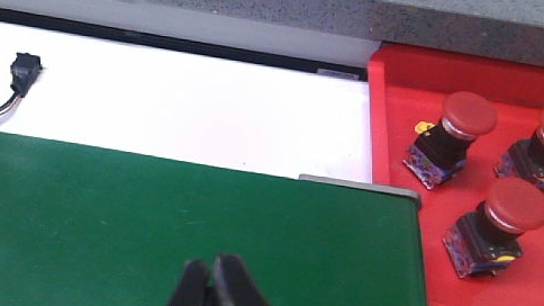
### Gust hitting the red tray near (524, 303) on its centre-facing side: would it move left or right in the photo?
right

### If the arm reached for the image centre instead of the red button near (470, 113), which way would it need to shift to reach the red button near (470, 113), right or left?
right

